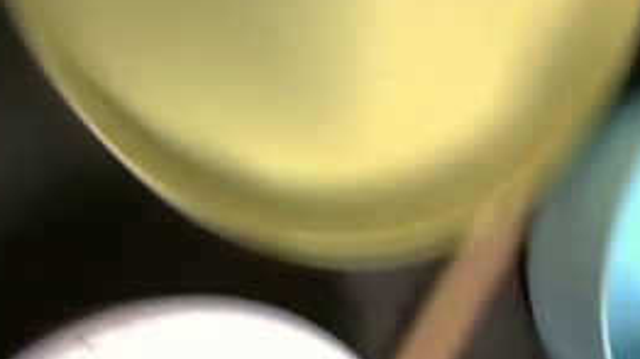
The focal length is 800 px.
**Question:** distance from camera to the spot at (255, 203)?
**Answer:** about 20.4cm

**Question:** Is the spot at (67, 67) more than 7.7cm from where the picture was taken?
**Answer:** yes

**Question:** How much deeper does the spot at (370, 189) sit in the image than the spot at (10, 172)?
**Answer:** about 3.7cm

